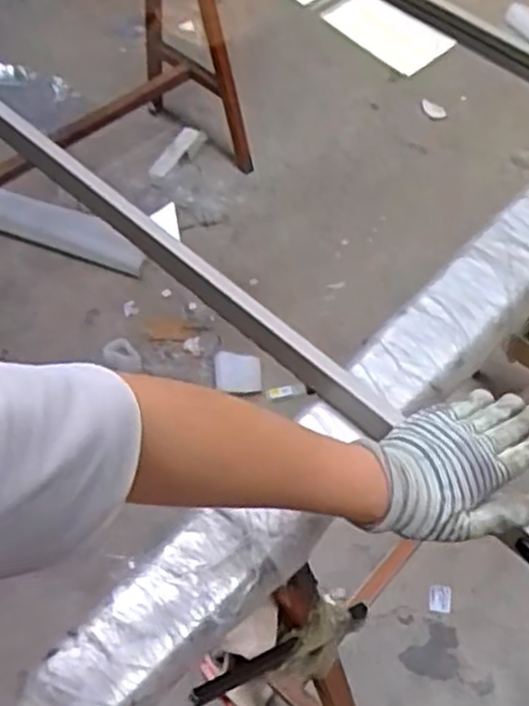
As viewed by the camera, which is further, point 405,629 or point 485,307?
point 405,629

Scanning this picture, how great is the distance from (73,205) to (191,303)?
1.178 ft

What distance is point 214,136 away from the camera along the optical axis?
2.11 metres

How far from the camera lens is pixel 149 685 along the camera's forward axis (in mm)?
520

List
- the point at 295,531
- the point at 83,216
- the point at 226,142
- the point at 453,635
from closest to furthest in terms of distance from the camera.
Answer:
the point at 295,531
the point at 453,635
the point at 83,216
the point at 226,142

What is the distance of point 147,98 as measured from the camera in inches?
81.66

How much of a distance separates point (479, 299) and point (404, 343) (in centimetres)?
8.6

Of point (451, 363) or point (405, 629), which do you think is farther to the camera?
point (405, 629)

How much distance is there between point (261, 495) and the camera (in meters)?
0.46

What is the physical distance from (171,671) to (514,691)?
3.259 ft

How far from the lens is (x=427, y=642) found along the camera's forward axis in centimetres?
134.7

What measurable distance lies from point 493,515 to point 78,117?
6.477 feet

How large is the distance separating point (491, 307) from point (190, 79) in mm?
1477

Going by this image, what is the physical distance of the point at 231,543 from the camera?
56.7 centimetres

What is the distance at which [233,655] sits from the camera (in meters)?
0.71

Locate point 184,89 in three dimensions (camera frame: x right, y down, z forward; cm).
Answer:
(-19.2, -66.1, 203.4)

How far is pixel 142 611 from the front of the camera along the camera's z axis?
0.54 meters

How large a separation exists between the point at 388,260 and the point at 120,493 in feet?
4.98

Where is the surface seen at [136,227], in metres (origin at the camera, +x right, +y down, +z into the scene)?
(-0.111, -0.110, 0.714)

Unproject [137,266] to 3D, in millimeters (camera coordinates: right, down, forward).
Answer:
(-290, -199, 1863)

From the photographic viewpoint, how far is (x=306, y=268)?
6.279ft

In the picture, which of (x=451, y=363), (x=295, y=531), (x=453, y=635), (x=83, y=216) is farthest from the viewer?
(x=83, y=216)

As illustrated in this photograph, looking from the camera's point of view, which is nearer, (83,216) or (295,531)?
(295,531)
